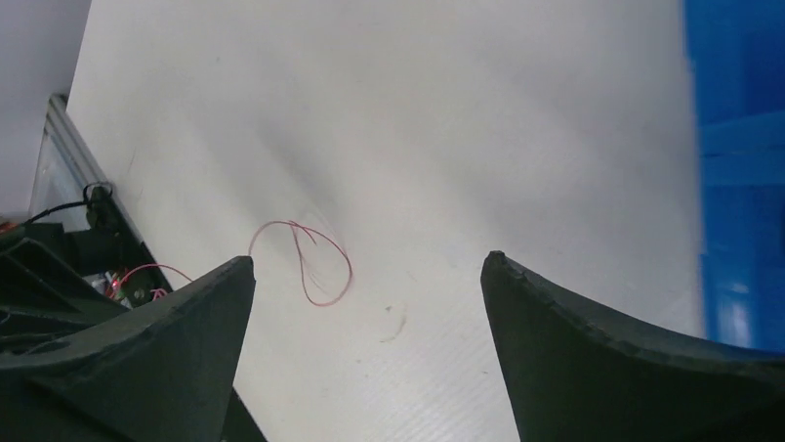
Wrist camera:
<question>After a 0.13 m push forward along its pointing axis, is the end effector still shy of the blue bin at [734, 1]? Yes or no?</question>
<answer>No</answer>
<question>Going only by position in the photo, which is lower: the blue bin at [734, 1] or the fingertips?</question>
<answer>The fingertips</answer>
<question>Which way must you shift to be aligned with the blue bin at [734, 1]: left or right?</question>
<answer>Right</answer>
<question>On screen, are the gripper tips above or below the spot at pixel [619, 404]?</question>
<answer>Above</answer>
